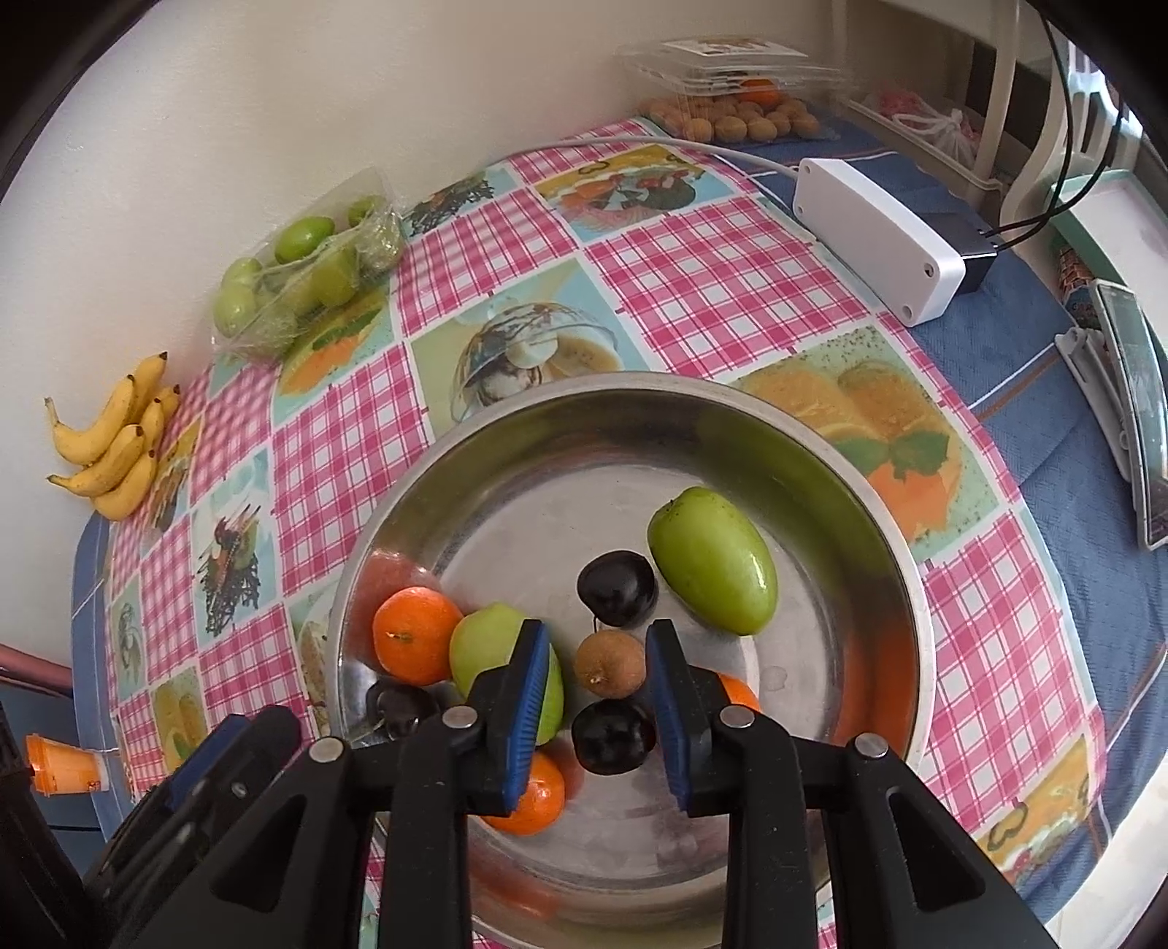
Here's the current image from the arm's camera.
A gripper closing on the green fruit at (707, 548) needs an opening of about 3.5cm.
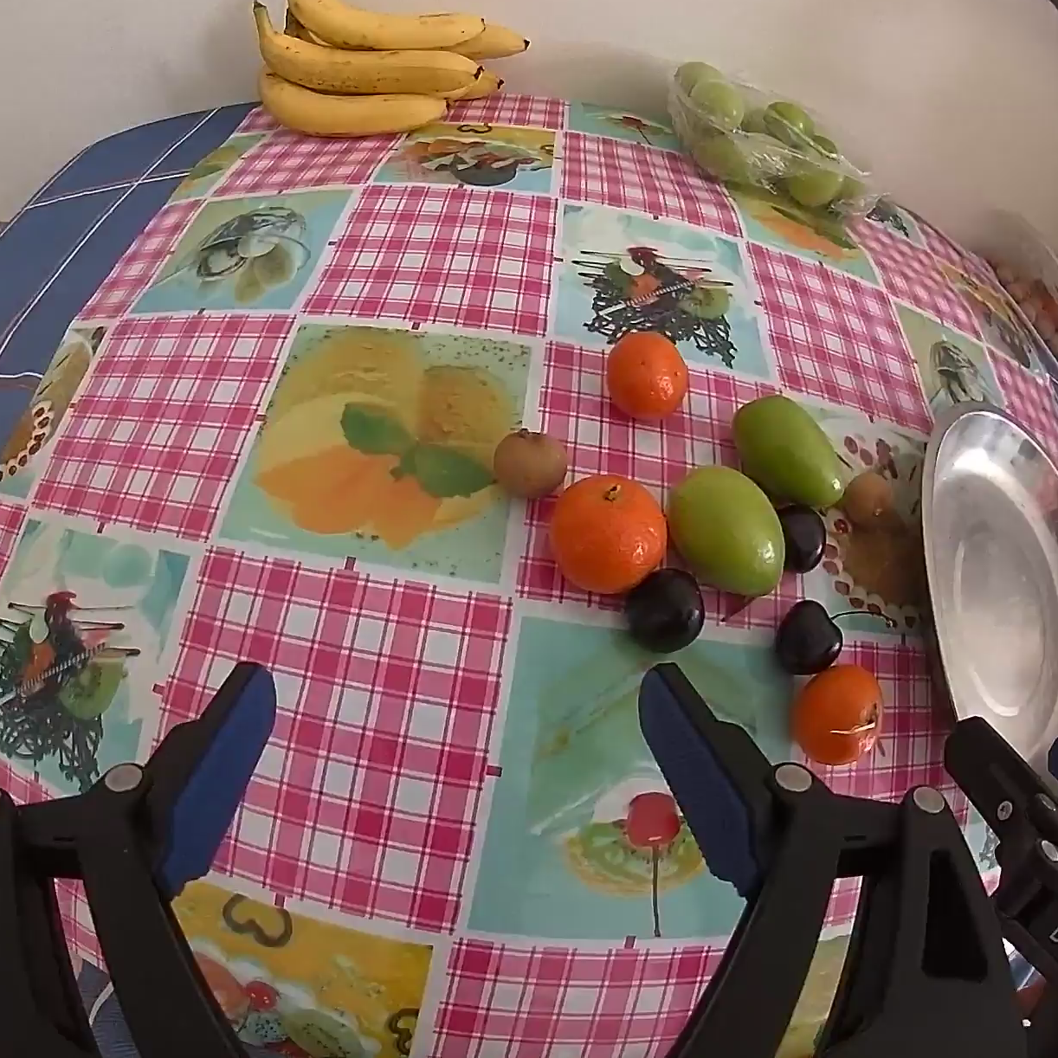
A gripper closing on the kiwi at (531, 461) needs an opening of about 2.7cm.
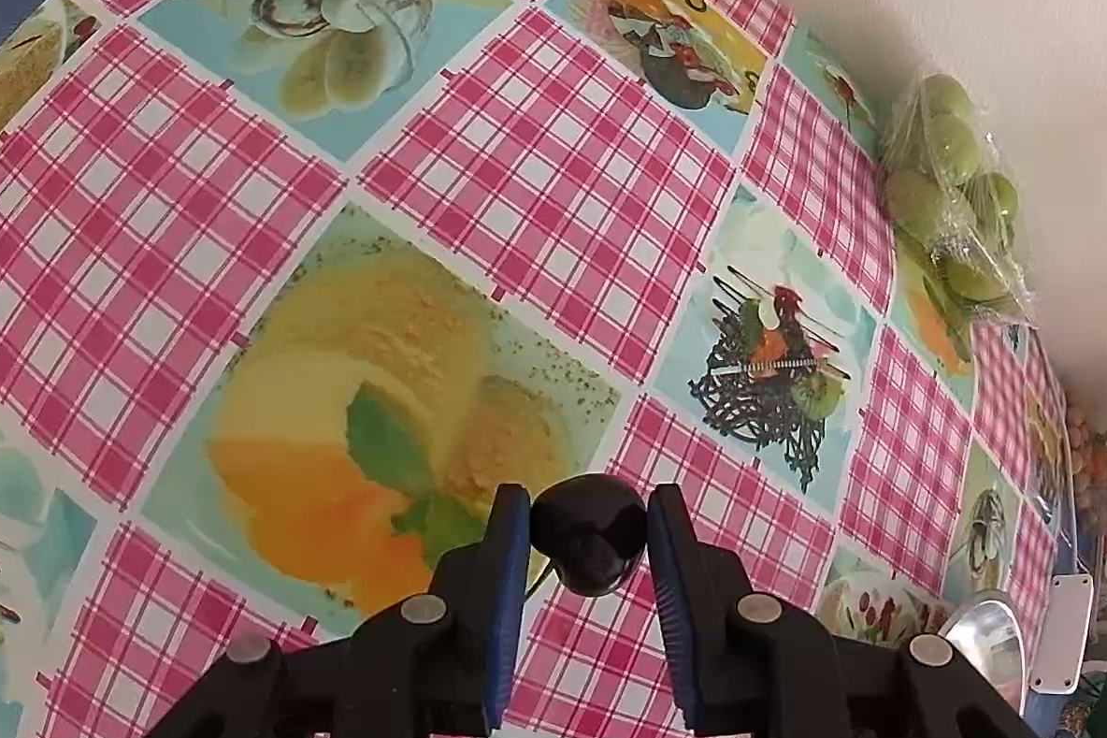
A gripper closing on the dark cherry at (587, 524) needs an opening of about 2.3cm.
